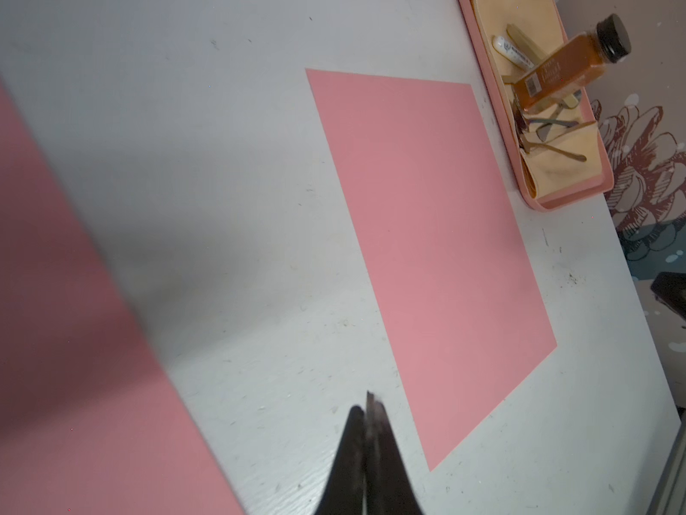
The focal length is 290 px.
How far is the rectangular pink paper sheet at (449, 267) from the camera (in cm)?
24.7
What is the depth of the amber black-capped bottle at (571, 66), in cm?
31.6
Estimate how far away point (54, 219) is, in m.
0.135
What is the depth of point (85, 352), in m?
0.131
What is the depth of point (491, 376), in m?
0.261
